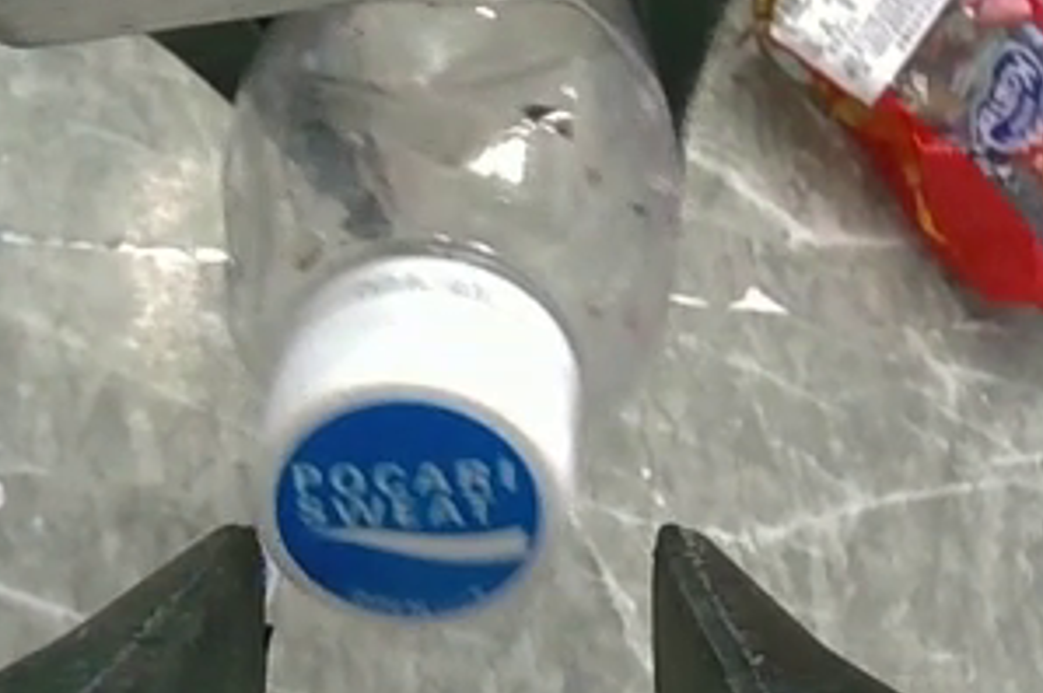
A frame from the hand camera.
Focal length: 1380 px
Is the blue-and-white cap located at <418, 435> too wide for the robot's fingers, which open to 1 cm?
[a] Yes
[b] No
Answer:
a
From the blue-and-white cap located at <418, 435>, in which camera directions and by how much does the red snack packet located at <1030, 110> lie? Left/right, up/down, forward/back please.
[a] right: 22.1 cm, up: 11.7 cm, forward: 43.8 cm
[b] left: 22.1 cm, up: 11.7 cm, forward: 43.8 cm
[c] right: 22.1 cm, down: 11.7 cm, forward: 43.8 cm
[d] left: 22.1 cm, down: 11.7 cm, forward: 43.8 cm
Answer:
a
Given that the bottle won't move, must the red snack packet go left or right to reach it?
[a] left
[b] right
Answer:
a
